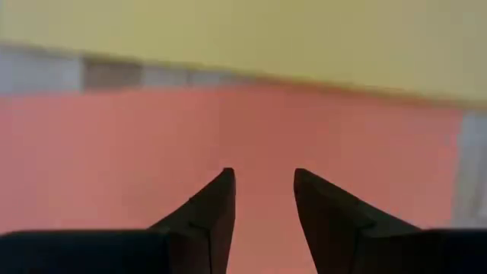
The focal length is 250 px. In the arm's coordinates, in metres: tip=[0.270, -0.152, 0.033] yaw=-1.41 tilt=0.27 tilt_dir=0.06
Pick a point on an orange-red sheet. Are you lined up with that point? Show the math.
Orange-red sheet: at (227, 145)
Where the gripper would land: (261, 168)
Gap right in the image ≈ -0.020 m
Gap up in the image ≈ 0.013 m
Image right, in the arm's axes = (cos(yaw), sin(yaw)) = (cos(-1.41), sin(-1.41)) = (0.160, -0.987)
Image up, in the arm's axes = (-sin(yaw), cos(yaw)) = (0.987, 0.160)
Move = gap right * image right + gap up * image up = -0.020 * (0.160, -0.987) + 0.013 * (0.987, 0.160) = (0.010, 0.022) m
New position = tip + move = (0.270, -0.152) + (0.010, 0.022) = (0.280, -0.130) m
Length of the move = sqrt(0.010^2 + 0.022^2) = 0.024 m
Lined up (within 0.02 m)? 0.024 >= 0.02, so no
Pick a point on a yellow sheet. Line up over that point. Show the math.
Yellow sheet: at (252, 37)
Where the gripper would land: (261, 168)
Gap right in the image ≈ -0.006 m
Gap up in the image ≈ 0.071 m
Image right, in the arm's axes = (cos(yaw), sin(yaw)) = (cos(-1.41), sin(-1.41)) = (0.160, -0.987)
Image up, in the arm's axes = (-sin(yaw), cos(yaw)) = (0.987, 0.160)
Move = gap right * image right + gap up * image up = -0.006 * (0.160, -0.987) + 0.071 * (0.987, 0.160) = (0.069, 0.017) m
New position = tip + move = (0.270, -0.152) + (0.069, 0.017) = (0.339, -0.135) m
Length of the move = sqrt(0.069^2 + 0.017^2) = 0.071 m
Lined up before the move (within 0.02 m)? 0.071 >= 0.02, so no
